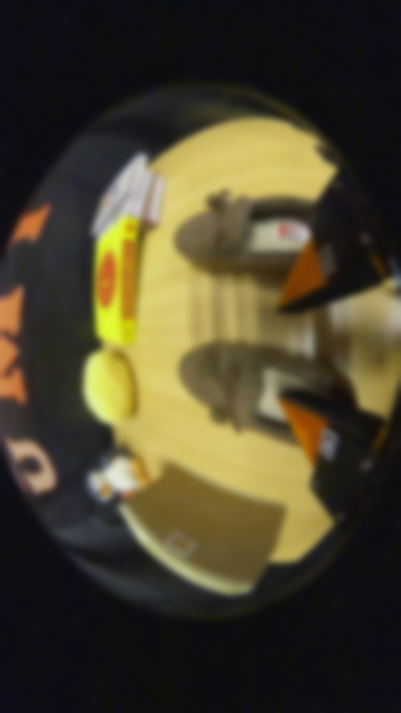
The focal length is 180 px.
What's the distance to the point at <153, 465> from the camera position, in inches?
15.6 inches.
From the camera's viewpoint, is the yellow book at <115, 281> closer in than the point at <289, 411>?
No.
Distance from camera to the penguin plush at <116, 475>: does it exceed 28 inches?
No.
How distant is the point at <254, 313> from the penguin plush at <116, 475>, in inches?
21.4 inches.
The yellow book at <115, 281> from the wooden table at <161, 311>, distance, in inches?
5.5 inches.
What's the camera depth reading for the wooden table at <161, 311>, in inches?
12.0 inches.
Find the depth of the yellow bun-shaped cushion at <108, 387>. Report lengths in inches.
12.0 inches.
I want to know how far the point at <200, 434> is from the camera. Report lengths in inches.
11.3 inches.
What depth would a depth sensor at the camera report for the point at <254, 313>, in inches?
8.4 inches.
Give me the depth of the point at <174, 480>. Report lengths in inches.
10.9 inches.
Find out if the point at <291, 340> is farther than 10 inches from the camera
No.
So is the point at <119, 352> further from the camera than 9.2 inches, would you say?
Yes.
